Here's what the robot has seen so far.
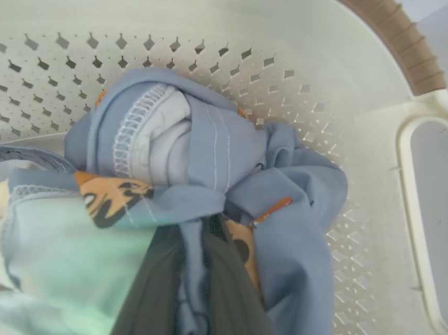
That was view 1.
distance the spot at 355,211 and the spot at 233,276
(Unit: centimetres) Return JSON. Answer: {"result_cm": 10.8}
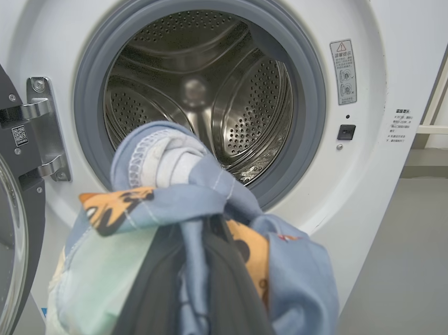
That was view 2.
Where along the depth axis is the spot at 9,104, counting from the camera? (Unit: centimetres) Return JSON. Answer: {"result_cm": 23.6}
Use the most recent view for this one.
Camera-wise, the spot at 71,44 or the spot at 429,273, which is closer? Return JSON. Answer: {"result": "spot at 71,44"}
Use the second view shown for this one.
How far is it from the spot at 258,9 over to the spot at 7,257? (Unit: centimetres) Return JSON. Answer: {"result_cm": 34.7}
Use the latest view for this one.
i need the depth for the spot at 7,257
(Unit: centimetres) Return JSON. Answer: {"result_cm": 20.0}
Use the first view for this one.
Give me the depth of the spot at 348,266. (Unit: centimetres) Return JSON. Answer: {"result_cm": 15.7}
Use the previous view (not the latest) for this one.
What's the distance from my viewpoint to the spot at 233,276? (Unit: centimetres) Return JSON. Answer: {"result_cm": 6.5}
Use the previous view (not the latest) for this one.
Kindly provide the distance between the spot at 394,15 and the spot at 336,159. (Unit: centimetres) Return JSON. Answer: {"result_cm": 7.2}
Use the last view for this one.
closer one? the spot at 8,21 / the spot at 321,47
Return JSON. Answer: {"result": "spot at 8,21"}
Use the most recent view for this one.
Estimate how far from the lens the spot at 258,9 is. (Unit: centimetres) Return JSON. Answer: {"result_cm": 28.5}
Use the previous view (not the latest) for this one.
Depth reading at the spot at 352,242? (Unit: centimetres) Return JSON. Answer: {"result_cm": 15.2}
